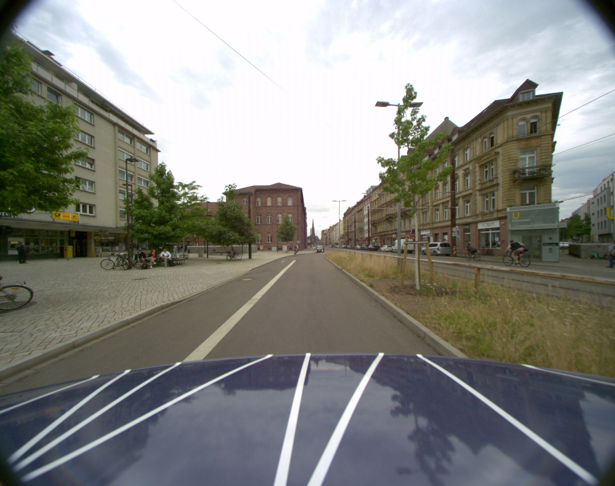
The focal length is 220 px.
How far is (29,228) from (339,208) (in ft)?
114

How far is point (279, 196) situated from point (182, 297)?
53264mm

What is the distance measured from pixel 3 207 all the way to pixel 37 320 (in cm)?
259

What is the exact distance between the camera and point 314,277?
1093 centimetres

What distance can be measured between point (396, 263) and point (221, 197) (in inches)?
715

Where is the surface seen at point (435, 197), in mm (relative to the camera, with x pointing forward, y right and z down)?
(35645, 20861, -7863)

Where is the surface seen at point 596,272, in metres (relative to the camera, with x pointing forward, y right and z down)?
(11.53, 15.35, 1.46)

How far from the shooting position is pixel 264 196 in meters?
58.1

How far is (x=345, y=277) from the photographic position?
10.8 m

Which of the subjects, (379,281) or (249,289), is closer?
(249,289)

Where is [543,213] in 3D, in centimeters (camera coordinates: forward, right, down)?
(1682, 1831, -249)

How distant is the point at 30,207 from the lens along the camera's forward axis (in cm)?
527

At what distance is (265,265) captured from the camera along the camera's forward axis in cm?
1795

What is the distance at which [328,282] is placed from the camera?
951 centimetres

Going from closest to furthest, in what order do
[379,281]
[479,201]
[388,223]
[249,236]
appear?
[379,281], [249,236], [479,201], [388,223]

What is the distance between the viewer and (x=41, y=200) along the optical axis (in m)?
5.92

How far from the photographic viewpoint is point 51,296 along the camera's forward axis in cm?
741

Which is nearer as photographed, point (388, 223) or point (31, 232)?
point (31, 232)

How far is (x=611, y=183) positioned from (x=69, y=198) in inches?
3268

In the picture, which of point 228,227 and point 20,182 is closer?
point 20,182

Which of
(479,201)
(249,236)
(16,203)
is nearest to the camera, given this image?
(16,203)

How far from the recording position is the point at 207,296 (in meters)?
7.44

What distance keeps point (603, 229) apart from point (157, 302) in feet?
275
